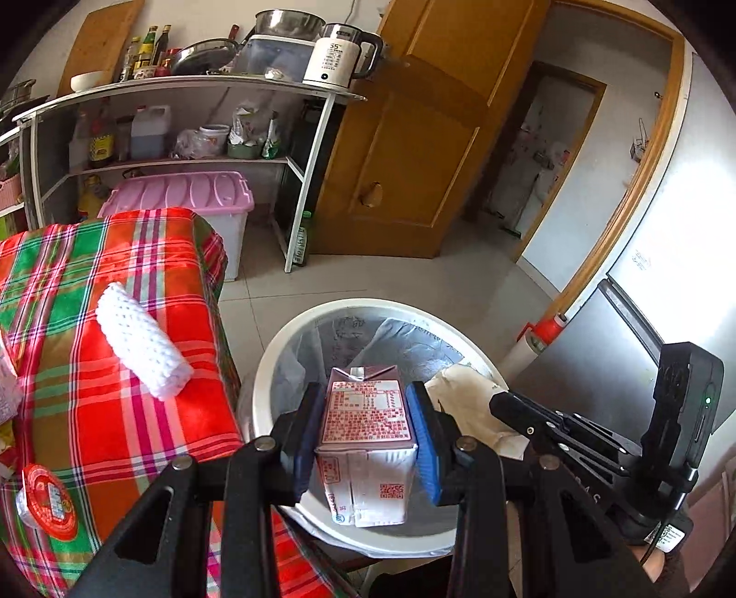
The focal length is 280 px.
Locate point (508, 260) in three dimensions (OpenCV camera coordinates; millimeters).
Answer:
(1280, -496, 2235)

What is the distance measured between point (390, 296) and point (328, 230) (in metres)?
0.396

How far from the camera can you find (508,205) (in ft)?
9.295

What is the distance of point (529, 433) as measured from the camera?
141mm

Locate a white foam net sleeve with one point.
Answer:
(143,341)

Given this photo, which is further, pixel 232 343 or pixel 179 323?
pixel 232 343

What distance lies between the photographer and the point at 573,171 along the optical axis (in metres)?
1.557

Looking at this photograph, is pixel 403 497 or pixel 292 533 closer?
pixel 403 497

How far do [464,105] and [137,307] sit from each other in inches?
52.89

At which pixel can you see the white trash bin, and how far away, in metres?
(295,331), 0.232 metres

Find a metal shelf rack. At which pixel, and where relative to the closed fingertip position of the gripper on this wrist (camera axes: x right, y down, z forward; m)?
(184, 138), offset (-0.664, -0.694, 0.607)

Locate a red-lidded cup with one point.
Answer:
(46,502)

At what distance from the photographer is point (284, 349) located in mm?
220

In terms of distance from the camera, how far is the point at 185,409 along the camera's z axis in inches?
5.91

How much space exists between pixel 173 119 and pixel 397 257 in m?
1.293

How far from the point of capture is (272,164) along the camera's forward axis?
3.563 feet

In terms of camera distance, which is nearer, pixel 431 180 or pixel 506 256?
pixel 431 180

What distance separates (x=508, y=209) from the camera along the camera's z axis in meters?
2.882

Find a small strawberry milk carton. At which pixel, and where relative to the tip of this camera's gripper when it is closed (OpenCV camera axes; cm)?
(368, 419), offset (0.2, 0.2, -3.3)

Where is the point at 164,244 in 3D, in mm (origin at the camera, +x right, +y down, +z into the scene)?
(-224, -81, 254)

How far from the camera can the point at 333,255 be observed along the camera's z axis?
1.290m

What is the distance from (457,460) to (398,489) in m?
0.033
